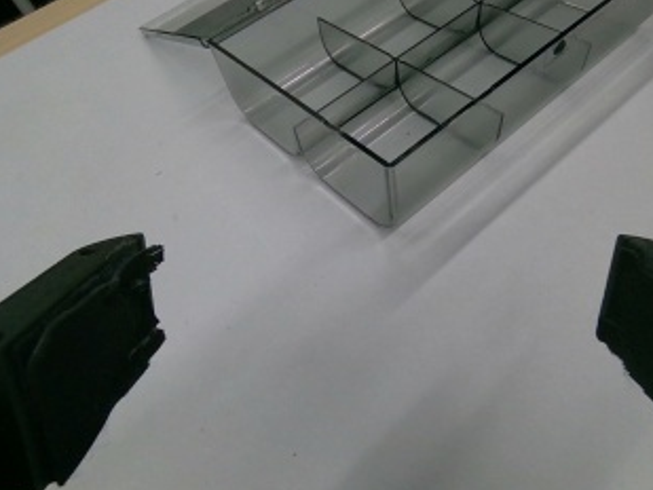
Prompt: quick check: pixel column 1, row 123 or pixel column 567, row 237 closer to cam? Answer in a sentence.
Response: The nearer one is pixel column 567, row 237.

Prompt: how far apart pixel column 239, row 127 and pixel column 187, row 338
Answer in a sentence.
Response: I'd say 118 mm.

Prompt: From the camera's point of view, which is nearer: pixel column 45, row 53 or pixel column 299, row 28? Tell me briefly.
Response: Closer: pixel column 299, row 28

Prompt: Range to pixel column 239, row 127? Tell me briefly.
Response: 244 mm, roughly.

